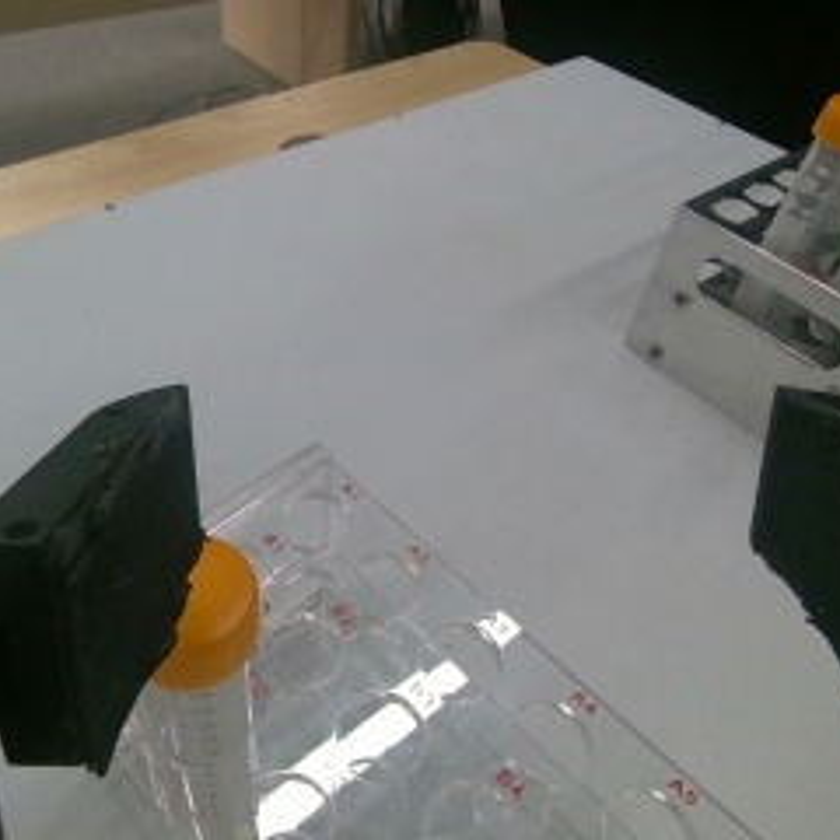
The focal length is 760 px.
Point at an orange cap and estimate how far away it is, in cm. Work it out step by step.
Position in the image: (222, 617)
Endpoints: (195, 687), (241, 558)
Size in pixels = √((241 - 195)² + (687 - 558)²) = 137 px
Physical size ≈ 2.0 cm
Depth = focal length · physical size / size in pixels = 760 · 2.0 / 137 = 11.1 cm
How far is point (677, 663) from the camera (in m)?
0.244
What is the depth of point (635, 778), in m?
0.149
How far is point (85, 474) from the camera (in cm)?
7.3
